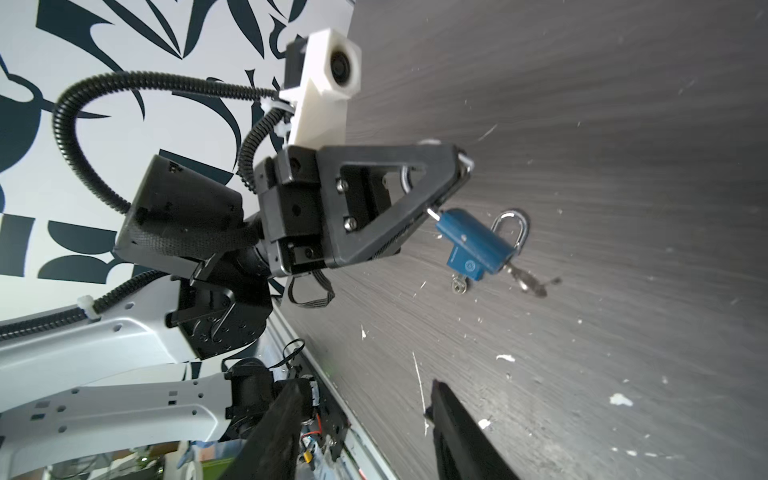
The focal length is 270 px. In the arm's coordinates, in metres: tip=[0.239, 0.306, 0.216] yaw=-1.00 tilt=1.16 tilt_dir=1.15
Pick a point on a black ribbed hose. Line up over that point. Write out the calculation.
Black ribbed hose: at (60, 319)
Spot straight below the gripper: (559, 377)
Error right in the image: about -0.242 m
Error up in the image: about 0.044 m
Image right, in the arm's axes = (cos(yaw), sin(yaw)) = (cos(-1.00), sin(-1.00)) = (0.540, -0.841)
Image up, in the arm's axes = (-sin(yaw), cos(yaw)) = (0.841, 0.540)
Move = error right * image right + error up * image up = -0.242 * (0.540, -0.841) + 0.044 * (0.841, 0.540) = (-0.094, 0.227) m
Goal = tip + move = (0.239, 0.306) + (-0.094, 0.227) = (0.145, 0.533) m
Distance to move = sqrt((-0.094)^2 + 0.227^2) = 0.246 m
Already lined up (within 0.02 m)? 0.246 >= 0.02, so no
